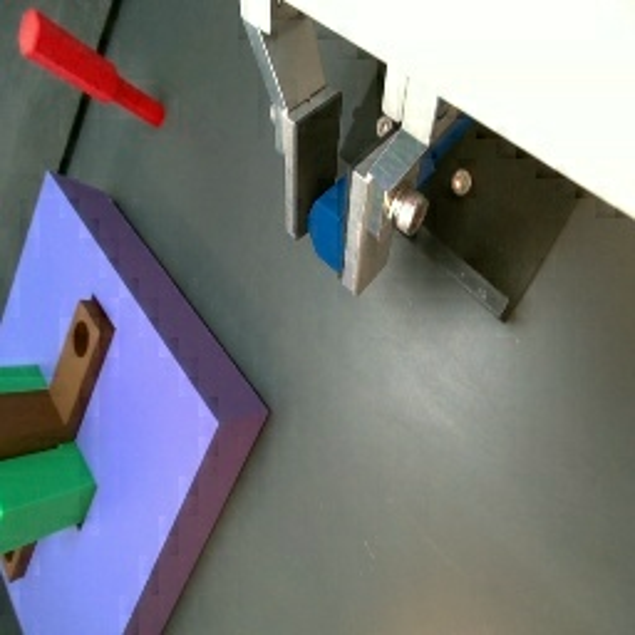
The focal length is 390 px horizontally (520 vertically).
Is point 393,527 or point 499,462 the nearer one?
point 499,462

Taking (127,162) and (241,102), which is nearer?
(241,102)

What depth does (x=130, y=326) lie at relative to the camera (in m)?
0.26

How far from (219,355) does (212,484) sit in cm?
6.5

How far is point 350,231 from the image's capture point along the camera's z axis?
0.12 m

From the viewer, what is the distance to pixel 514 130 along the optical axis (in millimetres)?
68

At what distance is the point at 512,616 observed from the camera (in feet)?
0.62

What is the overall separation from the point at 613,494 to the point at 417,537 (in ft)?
0.30

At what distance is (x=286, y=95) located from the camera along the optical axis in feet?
0.41

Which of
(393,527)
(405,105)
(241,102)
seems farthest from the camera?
(241,102)

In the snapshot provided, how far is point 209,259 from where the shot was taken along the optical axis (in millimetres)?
295

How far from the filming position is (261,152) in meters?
0.28

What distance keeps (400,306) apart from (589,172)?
163 millimetres

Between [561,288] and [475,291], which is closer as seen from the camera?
[475,291]

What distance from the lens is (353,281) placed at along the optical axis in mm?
138

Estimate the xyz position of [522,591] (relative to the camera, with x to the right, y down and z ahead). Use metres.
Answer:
(0.104, 0.100, 0.189)

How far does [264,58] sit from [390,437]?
0.16m

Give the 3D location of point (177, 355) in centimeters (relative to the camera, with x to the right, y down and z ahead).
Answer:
(-8.1, 1.6, 23.8)

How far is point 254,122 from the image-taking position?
0.28 m

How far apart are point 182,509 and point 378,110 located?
0.21 m

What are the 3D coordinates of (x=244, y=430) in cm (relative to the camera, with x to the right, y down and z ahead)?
(-4.1, 5.2, 24.2)

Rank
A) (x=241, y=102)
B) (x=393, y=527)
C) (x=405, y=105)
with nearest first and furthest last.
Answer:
(x=405, y=105)
(x=393, y=527)
(x=241, y=102)

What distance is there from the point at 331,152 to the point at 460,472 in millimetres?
142
